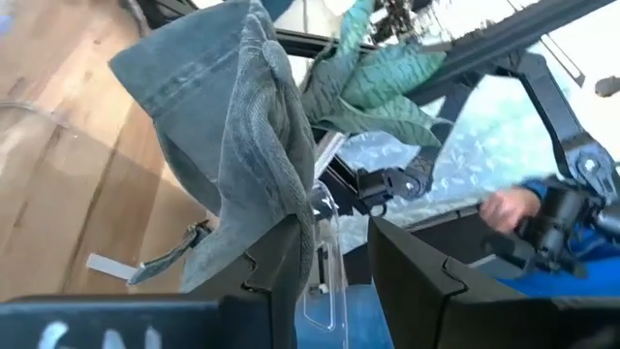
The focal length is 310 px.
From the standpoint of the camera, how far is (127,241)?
0.228 m

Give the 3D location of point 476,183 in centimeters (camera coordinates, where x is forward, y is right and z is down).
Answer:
(209.3, 109.8, 4.3)

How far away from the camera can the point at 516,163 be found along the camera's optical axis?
6.547 feet

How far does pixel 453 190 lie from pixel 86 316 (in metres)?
2.347

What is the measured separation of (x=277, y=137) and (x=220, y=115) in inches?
1.19

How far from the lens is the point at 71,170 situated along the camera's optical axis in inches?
8.33

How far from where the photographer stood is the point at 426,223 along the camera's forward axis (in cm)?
218.8

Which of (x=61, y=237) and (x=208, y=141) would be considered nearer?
(x=208, y=141)

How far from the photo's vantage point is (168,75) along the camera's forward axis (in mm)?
126

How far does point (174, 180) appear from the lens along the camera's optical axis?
28.4cm

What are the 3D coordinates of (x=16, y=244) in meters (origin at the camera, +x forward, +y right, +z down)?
(0.174, -0.166, 0.038)

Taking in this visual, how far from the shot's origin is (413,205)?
2.275 m

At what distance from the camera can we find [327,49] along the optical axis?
32.6 cm

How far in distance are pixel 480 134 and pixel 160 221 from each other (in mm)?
2305

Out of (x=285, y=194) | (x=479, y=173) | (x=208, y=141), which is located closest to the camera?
(x=285, y=194)

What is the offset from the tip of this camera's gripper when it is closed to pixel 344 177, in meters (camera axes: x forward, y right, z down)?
(0.516, 0.054, -0.018)

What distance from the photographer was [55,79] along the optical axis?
224mm

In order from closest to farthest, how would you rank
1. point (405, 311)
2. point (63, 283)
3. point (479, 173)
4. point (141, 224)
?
point (405, 311)
point (63, 283)
point (141, 224)
point (479, 173)

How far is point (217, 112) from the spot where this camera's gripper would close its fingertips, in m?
0.066

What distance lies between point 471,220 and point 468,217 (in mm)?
36

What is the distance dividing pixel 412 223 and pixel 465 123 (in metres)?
0.802

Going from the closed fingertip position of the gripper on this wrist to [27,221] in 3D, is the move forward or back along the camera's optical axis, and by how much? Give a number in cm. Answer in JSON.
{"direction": "forward", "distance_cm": 7.2}

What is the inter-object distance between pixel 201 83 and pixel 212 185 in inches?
1.69

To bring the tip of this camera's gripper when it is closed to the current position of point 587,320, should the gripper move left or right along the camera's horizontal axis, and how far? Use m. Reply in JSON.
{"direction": "right", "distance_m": 0.022}

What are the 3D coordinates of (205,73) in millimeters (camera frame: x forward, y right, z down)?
(123, -42, -41)

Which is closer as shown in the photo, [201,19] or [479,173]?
[201,19]

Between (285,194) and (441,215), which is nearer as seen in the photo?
(285,194)
